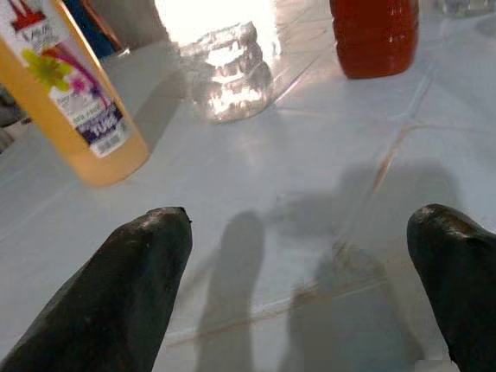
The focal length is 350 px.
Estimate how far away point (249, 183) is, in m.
0.194
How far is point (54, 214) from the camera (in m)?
0.235
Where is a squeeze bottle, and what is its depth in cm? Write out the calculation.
Location: (73, 94)
Edges: (26, 111), (101, 66)
Size in the image = √((101 - 26)² + (111 - 66)²) = 87 px
Actual size ≈ 5.0 cm
Depth = focal length · actual size / size in the image = 350 · 5.0 / 87 = 20.1 cm
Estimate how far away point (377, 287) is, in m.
0.123
